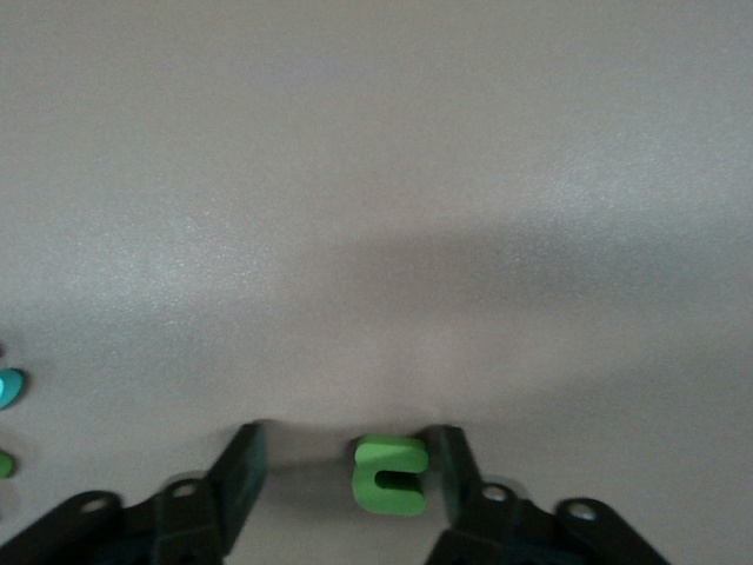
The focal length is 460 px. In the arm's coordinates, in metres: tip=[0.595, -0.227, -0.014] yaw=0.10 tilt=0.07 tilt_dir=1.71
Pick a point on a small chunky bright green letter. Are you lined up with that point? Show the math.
Small chunky bright green letter: at (390, 476)
Spot straight below the gripper: (351, 460)
Error right in the image ≈ 0.014 m
Error up in the image ≈ -0.001 m
Image right, in the arm's axes = (cos(yaw), sin(yaw)) = (cos(0.10), sin(0.10)) = (0.995, 0.100)
Image up, in the arm's axes = (-sin(yaw), cos(yaw)) = (-0.100, 0.995)
Move = error right × image right + error up × image up = 0.014 × (0.995, 0.100) + (-0.001) × (-0.100, 0.995) = (0.014, 0.000) m
New position = tip + move = (0.595, -0.227) + (0.014, 0.000) = (0.609, -0.227) m
Length of the move = √(0.014² + 0.000²) = 0.014 m
Lined up (within 0.02 m)? 0.014 < 0.02, so yes
